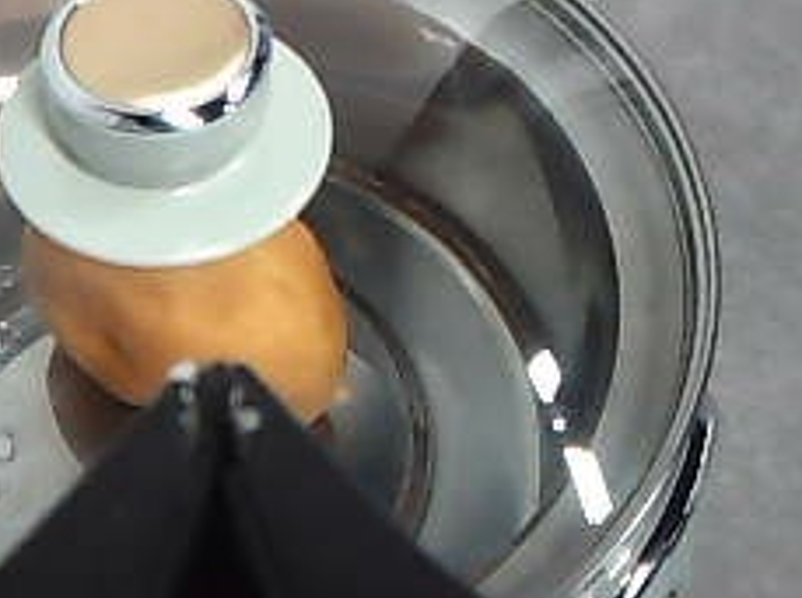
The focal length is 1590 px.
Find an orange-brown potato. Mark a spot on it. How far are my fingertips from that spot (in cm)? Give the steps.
Where the fingertips would meet: at (214, 420), depth ~ 13.3 cm
Orange-brown potato: at (264, 305), depth ~ 36.9 cm
Forward = object depth - fingertip depth = 36.9 - 13.3 = 23.6 cm
Right of the fingertips ~ 1.2 cm
Down from the fingertips ~ 2.1 cm
Total distance = sqrt(forward**2 + right**2 + down**2) = sqrt(23.6**2 + 1.2**2 + 2.1**2) = 23.7 cm
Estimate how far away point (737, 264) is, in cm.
50.5
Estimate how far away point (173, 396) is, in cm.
12.3
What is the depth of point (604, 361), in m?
0.353
